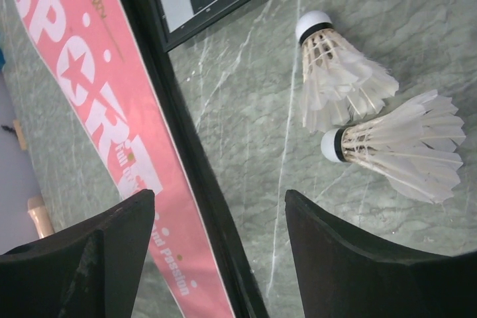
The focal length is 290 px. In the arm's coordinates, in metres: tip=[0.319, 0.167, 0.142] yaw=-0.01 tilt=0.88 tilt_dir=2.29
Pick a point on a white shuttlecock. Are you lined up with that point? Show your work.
White shuttlecock: at (402, 145)
Going straight down, the gripper lands at: (318, 149)
Offset right in the image ≈ 0.067 m
Offset up in the image ≈ 0.019 m
Image right, in the arm's axes = (cos(yaw), sin(yaw)) = (cos(-0.01), sin(-0.01)) = (1.000, -0.010)
Image up, in the arm's axes = (-sin(yaw), cos(yaw)) = (0.010, 1.000)
Move = offset right * image right + offset up * image up = 0.067 * (1.000, -0.010) + 0.019 * (0.010, 1.000) = (0.067, 0.018) m
Target = tip + move = (0.319, 0.167) + (0.067, 0.018) = (0.386, 0.185) m
Length of the move = sqrt(0.067^2 + 0.018^2) = 0.069 m
Lined up (within 0.02 m)? 0.069 >= 0.02, so no
